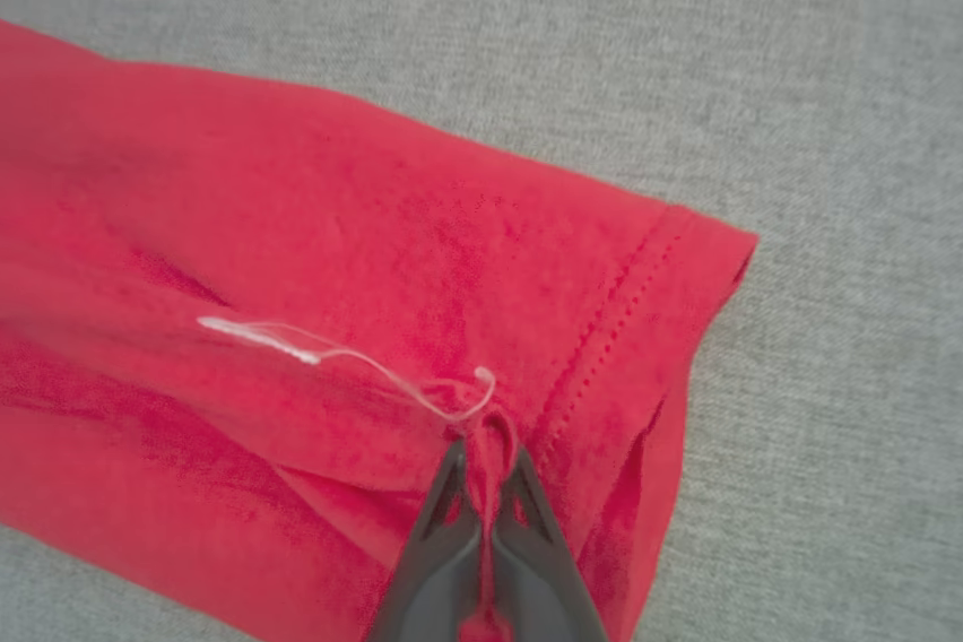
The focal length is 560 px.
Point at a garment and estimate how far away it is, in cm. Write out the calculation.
Pixel: (26, 200)
Edges: (110, 570), (261, 81)
Size in the image = sqrt((261 - 110)^2 + (570 - 81)^2) = 512 px
Real size: about 12.2 cm
Depth = focal length * real size / size in the image = 560 * 12.2 / 512 = 13.3 cm
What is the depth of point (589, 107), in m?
0.128
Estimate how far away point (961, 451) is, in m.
0.108
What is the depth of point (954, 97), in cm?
11.6
